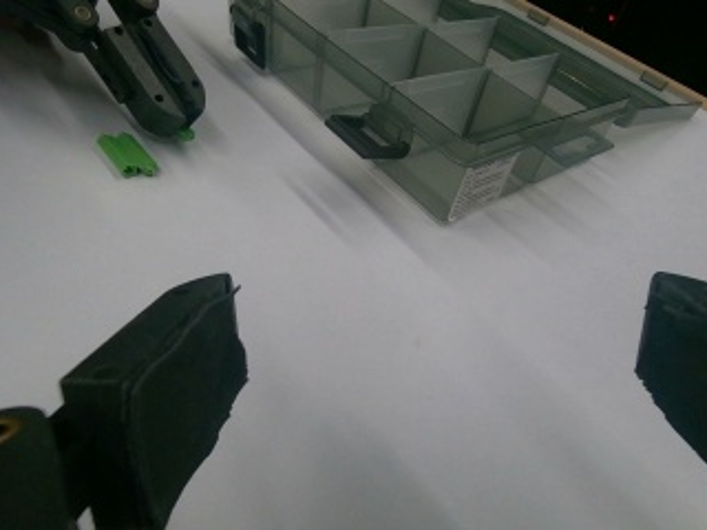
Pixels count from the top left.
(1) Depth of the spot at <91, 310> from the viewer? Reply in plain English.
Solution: From where the picture was taken, the spot at <91, 310> is about 15.5 centimetres away.
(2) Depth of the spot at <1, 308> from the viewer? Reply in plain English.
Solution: From where the picture was taken, the spot at <1, 308> is about 15.2 centimetres away.
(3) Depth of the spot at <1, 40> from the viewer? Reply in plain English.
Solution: From where the picture was taken, the spot at <1, 40> is about 25.3 centimetres away.
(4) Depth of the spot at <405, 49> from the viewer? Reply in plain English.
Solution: From where the picture was taken, the spot at <405, 49> is about 25.5 centimetres away.
